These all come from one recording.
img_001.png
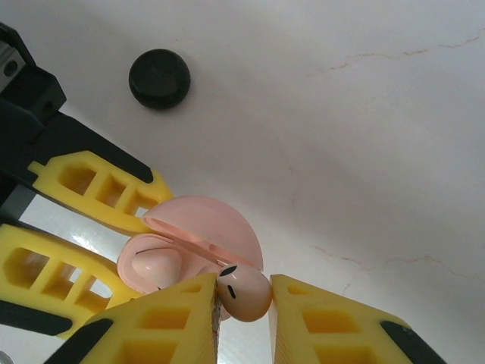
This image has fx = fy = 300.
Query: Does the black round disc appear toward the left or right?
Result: Left.
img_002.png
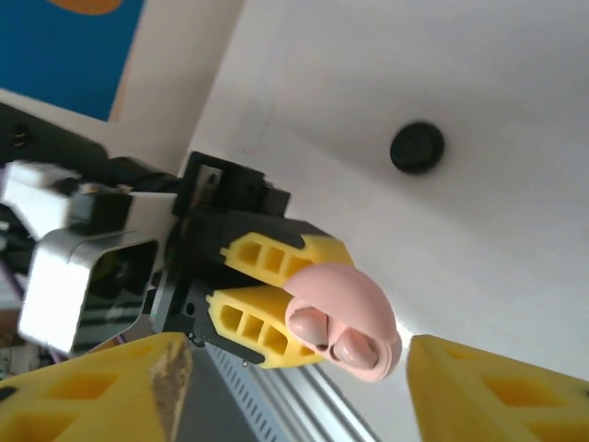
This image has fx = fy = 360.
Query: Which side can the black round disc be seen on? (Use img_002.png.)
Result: Right.
